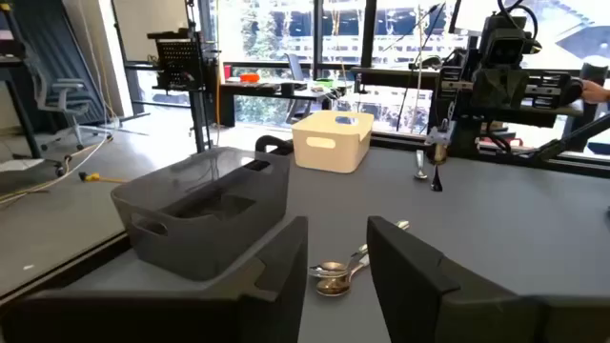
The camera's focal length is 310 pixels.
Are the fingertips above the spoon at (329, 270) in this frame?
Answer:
yes
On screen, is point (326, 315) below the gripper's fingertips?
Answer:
yes
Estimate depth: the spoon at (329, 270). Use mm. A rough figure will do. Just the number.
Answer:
325
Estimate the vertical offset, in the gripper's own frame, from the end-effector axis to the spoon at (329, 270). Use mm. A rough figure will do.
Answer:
down by 150
